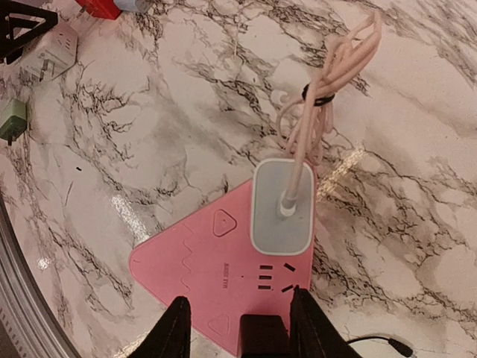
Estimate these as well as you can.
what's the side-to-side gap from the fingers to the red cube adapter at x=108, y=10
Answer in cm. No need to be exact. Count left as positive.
15
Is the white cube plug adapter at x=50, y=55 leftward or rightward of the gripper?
left
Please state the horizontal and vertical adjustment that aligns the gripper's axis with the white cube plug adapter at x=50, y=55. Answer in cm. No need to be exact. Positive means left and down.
[21, -12]
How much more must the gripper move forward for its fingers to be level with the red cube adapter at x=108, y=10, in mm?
239
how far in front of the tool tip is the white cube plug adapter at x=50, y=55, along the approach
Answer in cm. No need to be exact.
20
